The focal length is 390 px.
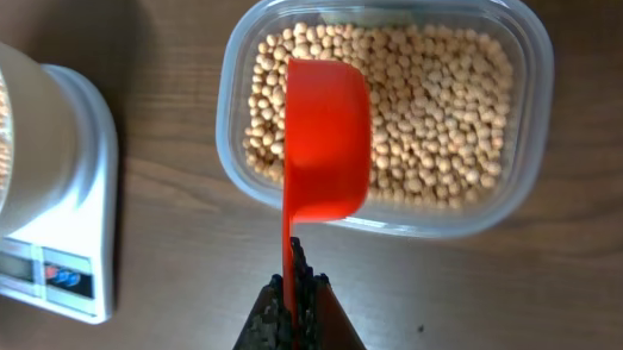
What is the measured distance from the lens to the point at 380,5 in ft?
0.643

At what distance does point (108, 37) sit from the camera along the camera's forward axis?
1.074 ft

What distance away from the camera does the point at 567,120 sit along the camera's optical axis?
9.09 inches

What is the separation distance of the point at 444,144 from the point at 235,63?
0.120 m

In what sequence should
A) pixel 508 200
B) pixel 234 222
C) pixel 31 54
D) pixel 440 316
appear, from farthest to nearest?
pixel 31 54 → pixel 234 222 → pixel 440 316 → pixel 508 200

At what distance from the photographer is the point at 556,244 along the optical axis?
0.234 metres

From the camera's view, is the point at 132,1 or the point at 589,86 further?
the point at 132,1

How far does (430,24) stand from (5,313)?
477mm

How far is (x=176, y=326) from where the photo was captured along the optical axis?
1.035 ft

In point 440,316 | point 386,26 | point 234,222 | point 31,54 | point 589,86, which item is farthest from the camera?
point 31,54

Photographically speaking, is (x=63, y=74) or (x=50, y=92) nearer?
(x=50, y=92)

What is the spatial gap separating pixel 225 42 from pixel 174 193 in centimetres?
12.8

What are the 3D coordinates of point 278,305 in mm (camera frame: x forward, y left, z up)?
(86, 8, -29)

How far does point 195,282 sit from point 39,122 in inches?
6.47

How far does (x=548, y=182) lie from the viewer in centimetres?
23.5

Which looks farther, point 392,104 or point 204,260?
point 204,260

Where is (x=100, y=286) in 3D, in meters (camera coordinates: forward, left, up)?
(0.316, 0.179, -0.095)

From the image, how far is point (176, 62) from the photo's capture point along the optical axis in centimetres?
30.7

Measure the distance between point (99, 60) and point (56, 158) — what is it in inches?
4.43

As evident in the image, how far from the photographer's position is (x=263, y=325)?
77mm

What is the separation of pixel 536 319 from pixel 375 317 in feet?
0.312

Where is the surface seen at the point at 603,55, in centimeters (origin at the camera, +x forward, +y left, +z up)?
(22.5, -16.2, 6.7)

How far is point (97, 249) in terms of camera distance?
1.023 feet
